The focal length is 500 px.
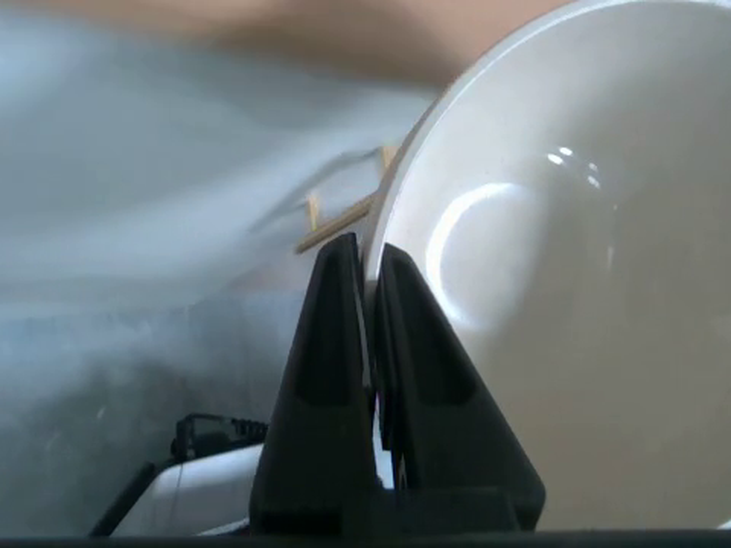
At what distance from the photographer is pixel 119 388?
756 millimetres

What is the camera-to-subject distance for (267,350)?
0.909 meters

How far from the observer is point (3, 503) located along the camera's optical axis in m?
0.648

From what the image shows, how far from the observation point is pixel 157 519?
55.9cm

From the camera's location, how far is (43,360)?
700mm

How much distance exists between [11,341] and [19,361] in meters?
0.031

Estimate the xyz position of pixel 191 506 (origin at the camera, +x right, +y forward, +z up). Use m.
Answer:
(-0.210, 0.579, -0.280)

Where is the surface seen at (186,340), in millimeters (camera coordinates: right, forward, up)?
(-305, 827, -113)

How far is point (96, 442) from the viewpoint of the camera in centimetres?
72.5

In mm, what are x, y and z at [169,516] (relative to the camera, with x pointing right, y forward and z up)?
(-232, 568, -288)

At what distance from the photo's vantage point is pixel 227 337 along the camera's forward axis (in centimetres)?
87.0

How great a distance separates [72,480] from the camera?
0.700 metres

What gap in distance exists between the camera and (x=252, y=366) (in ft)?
2.909
